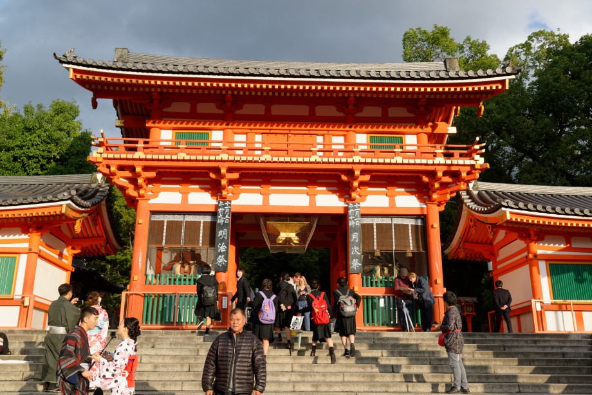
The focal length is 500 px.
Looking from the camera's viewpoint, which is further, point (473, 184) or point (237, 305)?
point (473, 184)

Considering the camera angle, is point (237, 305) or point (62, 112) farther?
point (62, 112)

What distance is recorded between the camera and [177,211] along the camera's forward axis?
1427 cm

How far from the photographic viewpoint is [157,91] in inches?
580

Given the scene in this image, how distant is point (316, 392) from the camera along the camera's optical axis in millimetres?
8469

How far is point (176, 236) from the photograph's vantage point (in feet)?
46.3

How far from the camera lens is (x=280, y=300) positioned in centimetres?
1052

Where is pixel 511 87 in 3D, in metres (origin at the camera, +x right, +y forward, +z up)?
(12.44, 29.09, 6.36)

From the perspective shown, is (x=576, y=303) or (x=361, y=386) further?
(x=576, y=303)

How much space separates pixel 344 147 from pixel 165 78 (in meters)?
5.62

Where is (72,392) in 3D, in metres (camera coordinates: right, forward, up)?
(-2.63, 5.94, -2.29)

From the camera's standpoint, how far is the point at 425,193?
1463 cm

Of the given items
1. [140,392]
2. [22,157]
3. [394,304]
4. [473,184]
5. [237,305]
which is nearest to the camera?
[140,392]

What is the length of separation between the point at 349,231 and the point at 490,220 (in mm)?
3897

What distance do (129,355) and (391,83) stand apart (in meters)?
10.9

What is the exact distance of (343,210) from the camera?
14453 millimetres

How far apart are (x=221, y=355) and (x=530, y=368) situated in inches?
275

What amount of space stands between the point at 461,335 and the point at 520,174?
64.7ft

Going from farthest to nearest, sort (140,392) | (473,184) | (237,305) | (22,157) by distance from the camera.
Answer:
1. (22,157)
2. (473,184)
3. (237,305)
4. (140,392)

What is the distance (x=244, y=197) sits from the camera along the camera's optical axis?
47.6ft

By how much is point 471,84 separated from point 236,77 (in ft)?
21.7

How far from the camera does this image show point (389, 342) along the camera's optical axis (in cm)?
1069

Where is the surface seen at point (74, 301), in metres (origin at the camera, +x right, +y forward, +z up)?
(-4.05, 9.26, -1.91)
